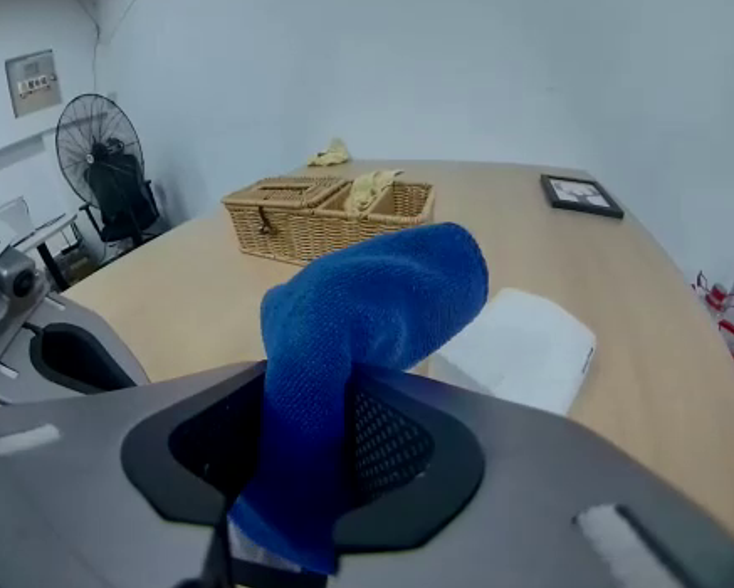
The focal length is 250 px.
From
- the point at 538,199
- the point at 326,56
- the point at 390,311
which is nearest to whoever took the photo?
the point at 390,311

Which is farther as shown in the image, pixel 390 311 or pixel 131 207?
pixel 131 207

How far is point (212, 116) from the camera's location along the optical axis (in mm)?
1005

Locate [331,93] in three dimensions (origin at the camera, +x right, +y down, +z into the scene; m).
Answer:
(-0.102, -0.751, 0.769)

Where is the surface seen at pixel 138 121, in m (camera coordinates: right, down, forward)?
(-1.847, -1.374, 1.235)

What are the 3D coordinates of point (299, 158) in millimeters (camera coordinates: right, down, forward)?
(-287, -606, 1005)

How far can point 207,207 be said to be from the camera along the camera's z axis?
1.474 m

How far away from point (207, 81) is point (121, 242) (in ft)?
6.066

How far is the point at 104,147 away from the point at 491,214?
2323 millimetres

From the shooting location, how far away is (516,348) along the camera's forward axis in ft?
0.538

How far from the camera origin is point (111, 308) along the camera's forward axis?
0.920ft

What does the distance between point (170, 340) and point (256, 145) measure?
45.84 inches

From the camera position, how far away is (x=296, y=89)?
2.615 ft

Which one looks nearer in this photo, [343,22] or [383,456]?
[383,456]

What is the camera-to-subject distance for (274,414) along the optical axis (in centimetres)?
8.1

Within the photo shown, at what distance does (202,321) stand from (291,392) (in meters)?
0.257

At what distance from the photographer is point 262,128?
963 millimetres

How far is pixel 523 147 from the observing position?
680mm

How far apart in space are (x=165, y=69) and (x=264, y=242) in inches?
69.82

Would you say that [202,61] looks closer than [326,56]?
No

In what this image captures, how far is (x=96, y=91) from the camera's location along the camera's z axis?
1115 mm

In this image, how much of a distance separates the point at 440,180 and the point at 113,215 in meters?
2.427

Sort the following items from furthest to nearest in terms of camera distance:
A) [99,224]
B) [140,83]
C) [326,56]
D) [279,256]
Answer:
[99,224]
[140,83]
[326,56]
[279,256]
